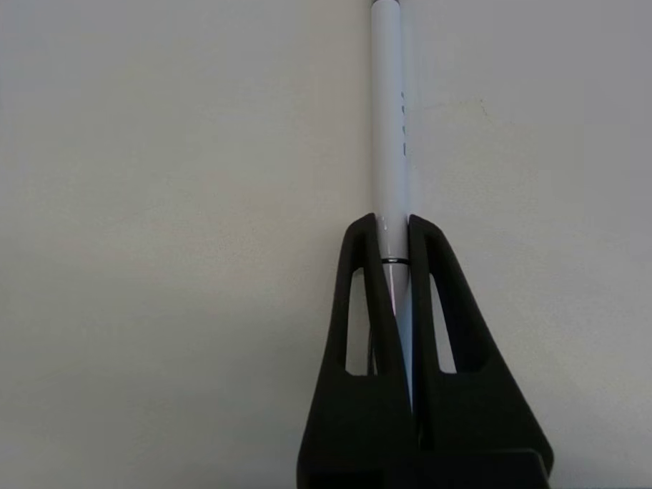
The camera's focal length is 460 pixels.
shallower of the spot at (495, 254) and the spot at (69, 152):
the spot at (495, 254)
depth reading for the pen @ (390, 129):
13 cm
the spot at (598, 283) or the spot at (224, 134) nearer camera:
the spot at (598, 283)
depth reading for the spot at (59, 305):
13 cm
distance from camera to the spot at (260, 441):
12 cm
